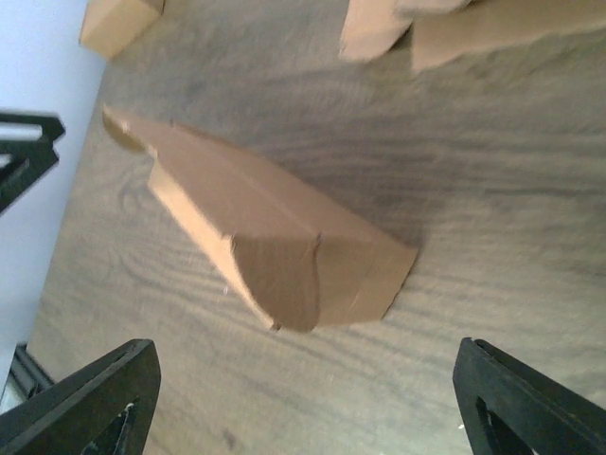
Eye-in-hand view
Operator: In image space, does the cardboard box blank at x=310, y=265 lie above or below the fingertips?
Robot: above
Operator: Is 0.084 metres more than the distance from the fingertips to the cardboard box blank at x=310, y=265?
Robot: yes
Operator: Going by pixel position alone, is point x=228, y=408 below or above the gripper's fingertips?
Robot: below
